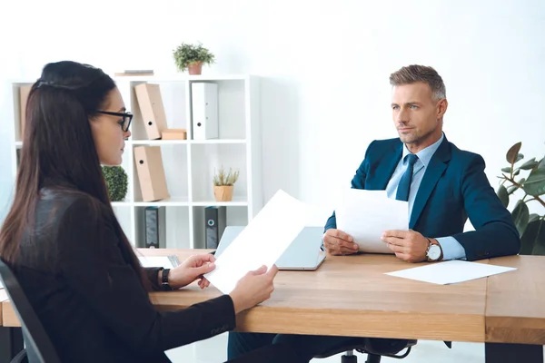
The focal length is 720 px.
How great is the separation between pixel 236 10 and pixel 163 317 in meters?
3.34

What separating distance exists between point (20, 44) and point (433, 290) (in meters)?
3.89

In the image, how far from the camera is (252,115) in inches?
174

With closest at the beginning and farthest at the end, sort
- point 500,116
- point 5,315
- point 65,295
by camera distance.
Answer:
point 65,295, point 5,315, point 500,116

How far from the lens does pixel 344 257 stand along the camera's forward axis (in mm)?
2229

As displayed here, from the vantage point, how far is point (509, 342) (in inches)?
59.6

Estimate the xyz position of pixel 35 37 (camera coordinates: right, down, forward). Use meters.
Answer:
(-1.58, -0.96, 4.80)

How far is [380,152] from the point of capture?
2.79m

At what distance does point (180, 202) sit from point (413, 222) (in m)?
2.25

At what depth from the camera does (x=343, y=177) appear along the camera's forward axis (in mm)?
4527

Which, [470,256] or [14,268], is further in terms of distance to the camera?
[470,256]

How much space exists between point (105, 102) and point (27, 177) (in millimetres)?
228

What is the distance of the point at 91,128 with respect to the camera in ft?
4.97

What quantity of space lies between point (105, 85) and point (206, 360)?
227cm

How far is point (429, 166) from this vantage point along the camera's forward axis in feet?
8.36

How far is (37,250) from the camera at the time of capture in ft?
4.64

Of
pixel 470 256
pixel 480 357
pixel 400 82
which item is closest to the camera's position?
pixel 470 256

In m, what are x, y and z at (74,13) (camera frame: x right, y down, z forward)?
(-1.31, -1.11, 4.74)

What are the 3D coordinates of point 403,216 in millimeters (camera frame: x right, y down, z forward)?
(392, 105, 2150)

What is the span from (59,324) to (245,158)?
3.28m

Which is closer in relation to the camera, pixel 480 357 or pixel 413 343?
pixel 413 343

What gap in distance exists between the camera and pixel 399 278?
1.91 metres
